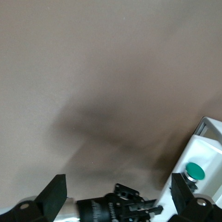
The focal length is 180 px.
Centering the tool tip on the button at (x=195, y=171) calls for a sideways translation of 142 millimeters to the right.
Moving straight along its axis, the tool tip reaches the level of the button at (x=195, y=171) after 182 millimeters.
